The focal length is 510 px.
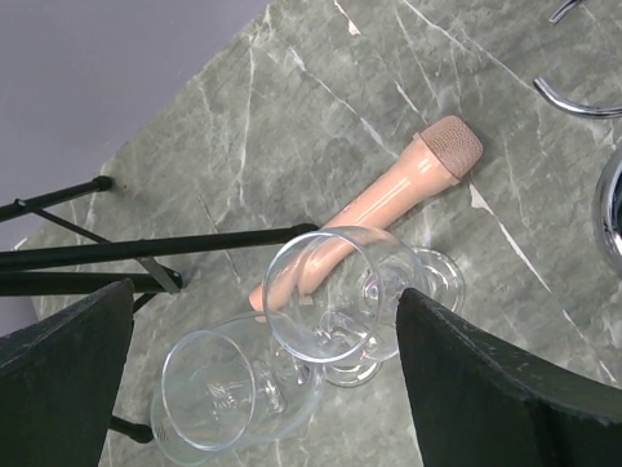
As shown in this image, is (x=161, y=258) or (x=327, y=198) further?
(x=161, y=258)

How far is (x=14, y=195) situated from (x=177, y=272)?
23.9 centimetres

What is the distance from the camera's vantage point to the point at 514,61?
401 millimetres

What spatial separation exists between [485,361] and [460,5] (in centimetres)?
40.6

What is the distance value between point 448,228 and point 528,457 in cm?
35.2

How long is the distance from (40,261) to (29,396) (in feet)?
0.84

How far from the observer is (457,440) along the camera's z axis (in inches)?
3.82

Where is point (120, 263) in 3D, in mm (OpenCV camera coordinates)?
(-217, 34, 565)

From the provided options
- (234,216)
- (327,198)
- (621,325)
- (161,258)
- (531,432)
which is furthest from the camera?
(161,258)

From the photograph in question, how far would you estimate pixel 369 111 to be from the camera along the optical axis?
450 millimetres

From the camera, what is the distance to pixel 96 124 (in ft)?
1.77

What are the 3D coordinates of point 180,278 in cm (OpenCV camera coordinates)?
(-13.5, 4.6, 51.2)

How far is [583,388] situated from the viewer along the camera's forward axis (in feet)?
0.25

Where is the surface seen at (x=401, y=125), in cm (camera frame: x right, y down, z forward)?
(7.7, -9.2, 43.6)

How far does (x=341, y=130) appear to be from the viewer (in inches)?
18.11

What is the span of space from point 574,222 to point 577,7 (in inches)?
6.39

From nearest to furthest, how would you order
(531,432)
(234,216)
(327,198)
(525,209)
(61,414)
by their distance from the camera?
(531,432) < (61,414) < (525,209) < (327,198) < (234,216)

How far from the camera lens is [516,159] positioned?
0.39 m

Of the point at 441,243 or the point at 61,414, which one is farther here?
the point at 441,243

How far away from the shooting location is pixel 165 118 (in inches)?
21.82

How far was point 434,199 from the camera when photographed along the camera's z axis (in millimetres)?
418

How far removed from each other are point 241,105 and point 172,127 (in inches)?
3.63

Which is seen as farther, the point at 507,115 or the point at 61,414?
the point at 507,115
